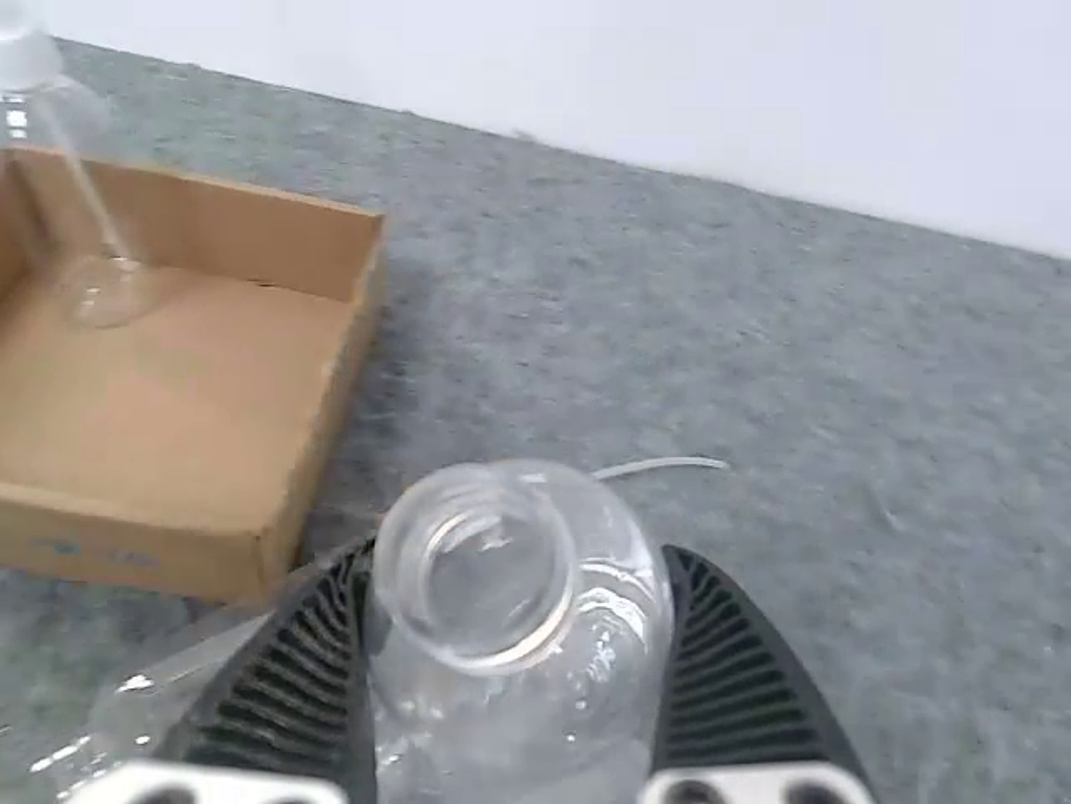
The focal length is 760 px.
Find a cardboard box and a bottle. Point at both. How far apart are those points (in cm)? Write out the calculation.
Cardboard box: at (164, 439), depth ≈ 28.3 cm
Bottle: at (519, 610), depth ≈ 10.8 cm
Difference in the image plane ≈ 13.5 cm
Depth difference = 28.3 − 10.8 = 17.5 cm
Total distance = √(difference in the image plane² + depth difference²) = √(13.5² + 17.5²) = 22.1 cm
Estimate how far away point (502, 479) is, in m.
0.115
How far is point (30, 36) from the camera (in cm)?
23.7
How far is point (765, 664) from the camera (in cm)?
9.3
